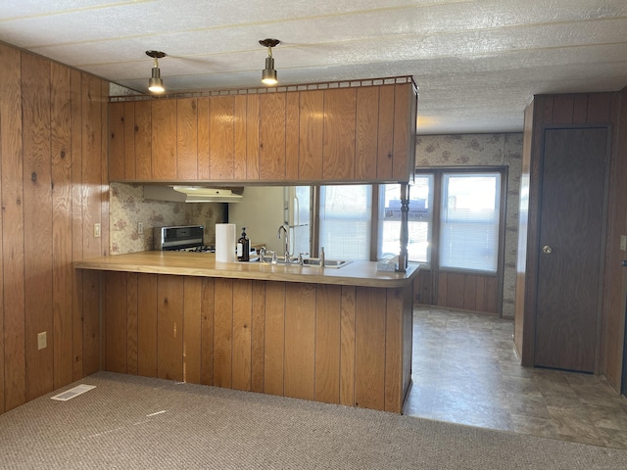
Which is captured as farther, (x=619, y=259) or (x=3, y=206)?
(x=619, y=259)

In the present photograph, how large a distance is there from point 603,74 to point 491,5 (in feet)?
5.30

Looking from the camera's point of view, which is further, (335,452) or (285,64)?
(285,64)

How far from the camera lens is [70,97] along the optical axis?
10.9 ft

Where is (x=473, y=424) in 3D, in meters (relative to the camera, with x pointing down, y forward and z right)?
(1.19, 2.87, 1.00)

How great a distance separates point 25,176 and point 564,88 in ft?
13.2

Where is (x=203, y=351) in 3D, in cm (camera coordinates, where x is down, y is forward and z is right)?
(87, 343, -82)

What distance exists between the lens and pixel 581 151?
12.5 feet

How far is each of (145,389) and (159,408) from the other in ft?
1.25

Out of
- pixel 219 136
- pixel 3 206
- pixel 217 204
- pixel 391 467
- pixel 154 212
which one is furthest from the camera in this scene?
pixel 217 204

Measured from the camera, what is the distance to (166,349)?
3.51 meters

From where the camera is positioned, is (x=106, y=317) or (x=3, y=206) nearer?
(x=3, y=206)

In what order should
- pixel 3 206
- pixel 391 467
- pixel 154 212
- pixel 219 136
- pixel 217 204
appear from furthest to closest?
pixel 217 204, pixel 154 212, pixel 219 136, pixel 3 206, pixel 391 467

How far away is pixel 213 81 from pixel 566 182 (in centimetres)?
305

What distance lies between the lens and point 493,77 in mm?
3438

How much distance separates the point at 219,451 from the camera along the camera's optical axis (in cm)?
249

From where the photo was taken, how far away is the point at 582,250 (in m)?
3.84

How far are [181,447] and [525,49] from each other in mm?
3100

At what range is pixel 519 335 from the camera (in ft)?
13.7

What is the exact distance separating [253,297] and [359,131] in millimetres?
1373

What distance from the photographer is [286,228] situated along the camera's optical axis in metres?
3.71

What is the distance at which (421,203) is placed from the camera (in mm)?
6301

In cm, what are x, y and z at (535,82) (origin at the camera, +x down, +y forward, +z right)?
(-117, 352, 171)
